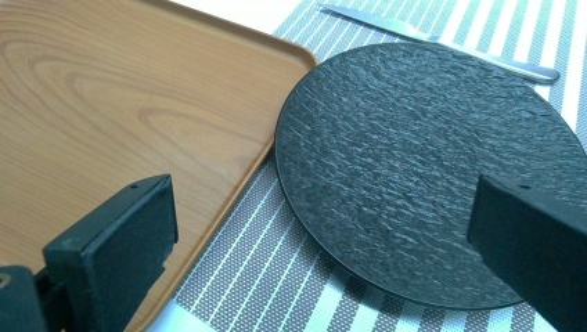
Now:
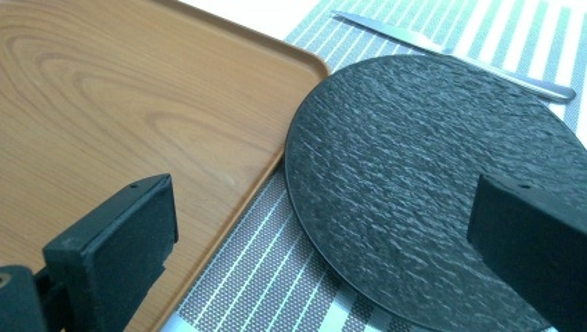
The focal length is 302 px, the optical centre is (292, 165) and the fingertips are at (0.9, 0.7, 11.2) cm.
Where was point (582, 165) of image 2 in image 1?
[565, 141]
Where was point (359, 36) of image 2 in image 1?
[346, 27]
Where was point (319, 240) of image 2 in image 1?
[310, 223]
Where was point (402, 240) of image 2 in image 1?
[392, 220]
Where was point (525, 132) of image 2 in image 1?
[510, 112]
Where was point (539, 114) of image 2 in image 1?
[523, 94]
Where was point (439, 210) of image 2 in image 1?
[428, 191]
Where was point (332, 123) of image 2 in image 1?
[321, 112]
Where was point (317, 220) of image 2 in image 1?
[308, 204]
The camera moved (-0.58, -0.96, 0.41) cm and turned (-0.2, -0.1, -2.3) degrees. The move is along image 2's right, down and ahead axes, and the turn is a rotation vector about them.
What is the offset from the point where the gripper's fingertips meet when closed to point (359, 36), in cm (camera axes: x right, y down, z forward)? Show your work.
Same point in image 1: (346, 27)
Lens distortion: small
Without the rotation = (346, 27) rotated by (0.2, 0.1, 2.3) degrees = (352, 28)
Parallax in y = 28 - 36 = -8 px, too small to triangulate
Depth ~ 30.3 cm
Right of the camera ~ 6.7 cm
Down from the camera ~ -13.1 cm
Offset = (right, down, depth) - fingertips = (6.7, -13.1, 30.3) - (0.9, 0.7, 11.2) = (5.8, -13.8, 19.1) cm
Between the fingers? no
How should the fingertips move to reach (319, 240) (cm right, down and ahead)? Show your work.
Same point in image 1: (310, 223)
Lens distortion: small
Without the rotation = (310, 223) rotated by (0.2, 0.1, 2.3) degrees = (308, 223)
Parallax in y = 223 - 240 = -17 px
Pixels from centre = 223 - 165 = 58 px
Depth = (focal length * move down - pixels from centre * move ahead) / parallax = (302 * (-0.96) - 58 * 0.41) / (-17) = (-289.92 - 23.78) / (-17) = -313.7 / (-17) = 18.5 cm
Right of the camera = (x - centre x) * depth / focal length = (319 - 292) * 18.5 / 302 = 1.7 cm
Down from the camera = (y - centre y) * depth / focal length = (240 - 165) * 18.5 / 302 = 4.6 cm
Offset = (right, down, depth) - fingertips = (1.7, 4.6, 18.5) - (0.9, 0.7, 11.2) = (0.8, 3.9, 7.3) cm
Between the fingers? no
